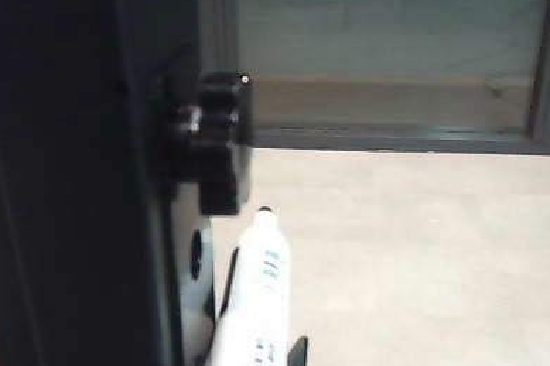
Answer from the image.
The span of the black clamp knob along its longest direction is 2.1 centimeters.
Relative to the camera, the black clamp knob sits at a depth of 9.0 centimeters.
